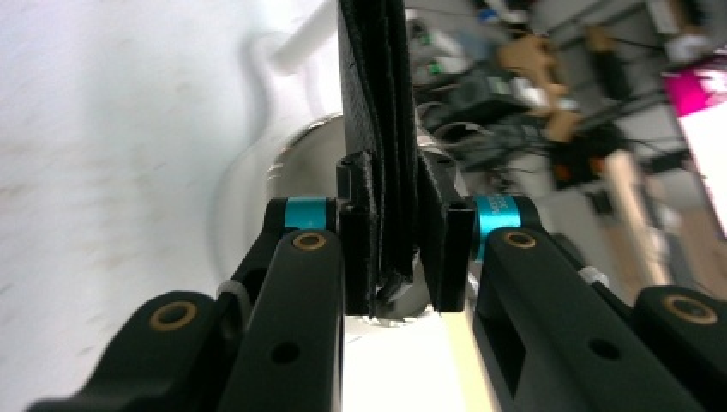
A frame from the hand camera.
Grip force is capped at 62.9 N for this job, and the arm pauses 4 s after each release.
Distance between the point at 383,129 and the point at 198,35 please
Answer:
That's roughly 25.1 centimetres.
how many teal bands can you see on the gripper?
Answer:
There are two teal bands.
What's the as-the-crow-flies distance from the point at 662,133 to the point at 695,145?
Answer:
About 157.9 centimetres apart.
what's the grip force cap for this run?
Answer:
The grip force cap is 62.9 N.
How much is the distance from the point at 297,261 to the point at 702,35?
Answer:
Straight line: 334.5 centimetres.
please estimate depth for the point at 215,206
Answer:
The depth is 24.7 centimetres.
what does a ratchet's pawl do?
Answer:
stops it turning backwards
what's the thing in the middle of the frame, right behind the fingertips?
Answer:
round silvery container
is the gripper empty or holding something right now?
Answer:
holding something
